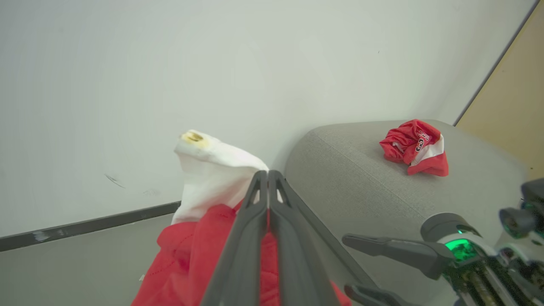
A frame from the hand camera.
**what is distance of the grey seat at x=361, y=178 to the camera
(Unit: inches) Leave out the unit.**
20.8

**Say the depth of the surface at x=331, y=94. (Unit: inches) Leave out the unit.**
28.3

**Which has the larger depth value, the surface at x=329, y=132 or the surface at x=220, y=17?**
surface at x=329, y=132

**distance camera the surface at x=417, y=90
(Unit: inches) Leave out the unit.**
38.3

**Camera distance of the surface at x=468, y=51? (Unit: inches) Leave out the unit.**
39.2

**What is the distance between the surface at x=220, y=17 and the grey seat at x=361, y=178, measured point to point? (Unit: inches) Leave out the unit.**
19.5

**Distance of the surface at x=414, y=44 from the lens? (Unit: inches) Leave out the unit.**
30.1

